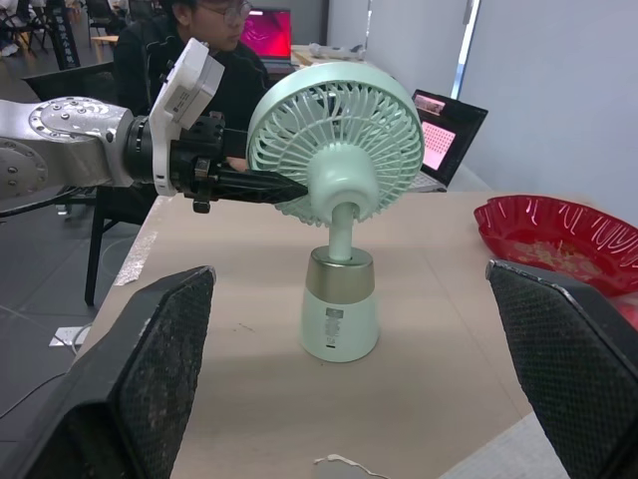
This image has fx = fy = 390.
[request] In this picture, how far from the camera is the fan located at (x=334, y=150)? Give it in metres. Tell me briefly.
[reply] The camera is separated from the fan located at (x=334, y=150) by 0.302 m.
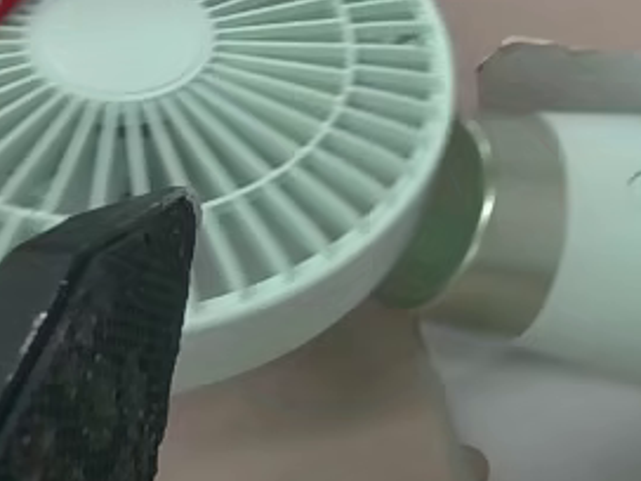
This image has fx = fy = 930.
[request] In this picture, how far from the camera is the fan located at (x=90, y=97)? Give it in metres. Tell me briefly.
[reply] The camera is separated from the fan located at (x=90, y=97) by 0.185 m.
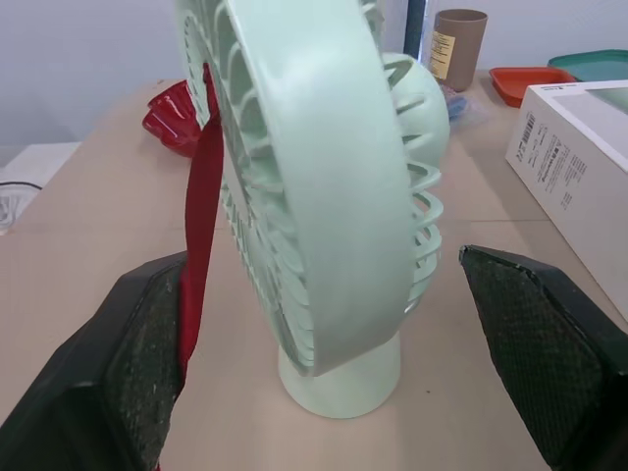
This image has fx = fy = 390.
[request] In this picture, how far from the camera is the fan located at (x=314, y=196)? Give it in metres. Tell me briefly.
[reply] The camera is separated from the fan located at (x=314, y=196) by 0.061 m.
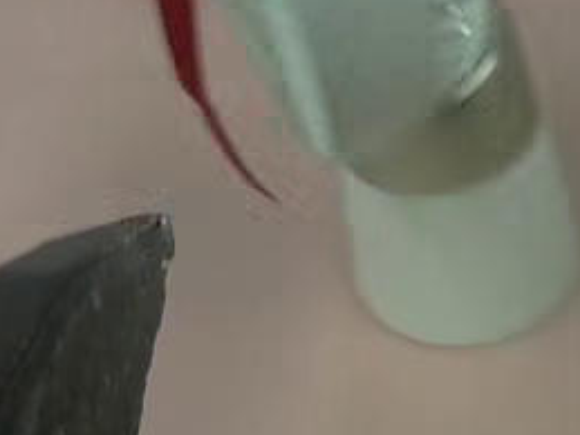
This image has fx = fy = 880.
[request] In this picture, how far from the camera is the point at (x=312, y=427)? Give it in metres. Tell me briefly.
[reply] The camera is separated from the point at (x=312, y=427) by 0.280 m.
